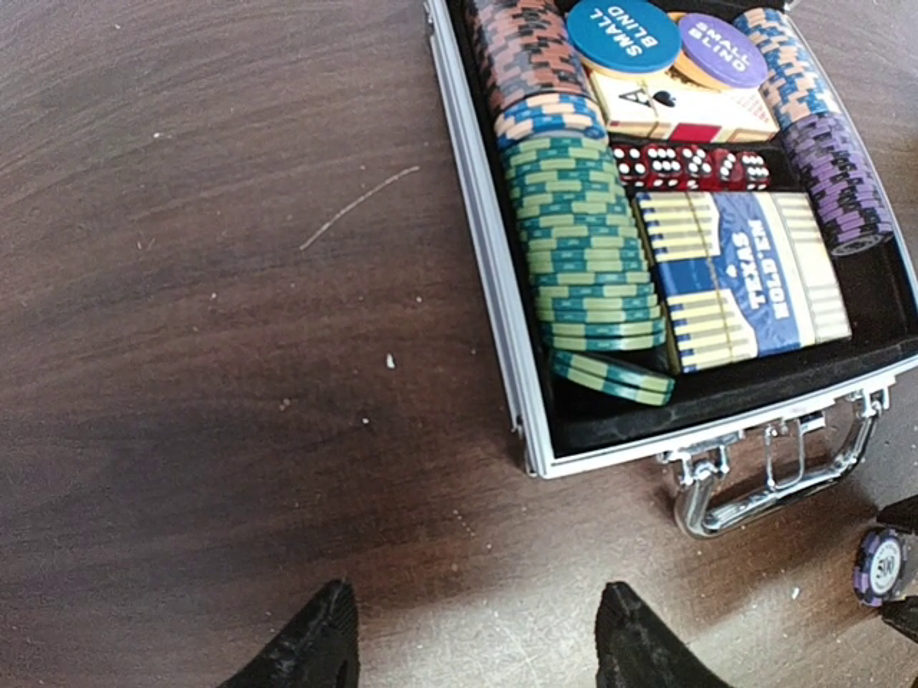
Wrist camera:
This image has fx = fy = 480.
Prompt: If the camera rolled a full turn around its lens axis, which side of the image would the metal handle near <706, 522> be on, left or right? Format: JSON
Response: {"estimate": "right"}

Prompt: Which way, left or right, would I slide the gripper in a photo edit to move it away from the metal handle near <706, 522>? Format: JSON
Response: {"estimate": "left"}

